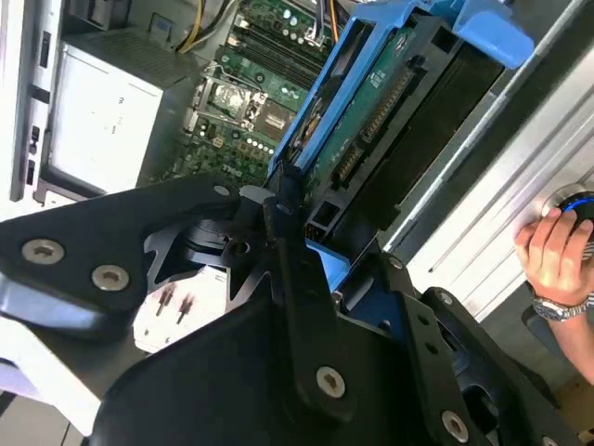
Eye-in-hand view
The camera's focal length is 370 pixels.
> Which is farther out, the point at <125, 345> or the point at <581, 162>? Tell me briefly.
The point at <581, 162>.
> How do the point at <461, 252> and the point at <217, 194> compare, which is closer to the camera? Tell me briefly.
the point at <217, 194>
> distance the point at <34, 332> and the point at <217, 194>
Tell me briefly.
Best guess: 6 centimetres.
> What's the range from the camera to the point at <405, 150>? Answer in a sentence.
Its depth is about 12 centimetres.
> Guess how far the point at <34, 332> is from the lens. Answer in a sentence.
That's 6 centimetres.
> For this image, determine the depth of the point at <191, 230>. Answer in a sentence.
The camera is 11 centimetres from the point at <191, 230>.
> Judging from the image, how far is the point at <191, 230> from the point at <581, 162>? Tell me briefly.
approx 54 centimetres
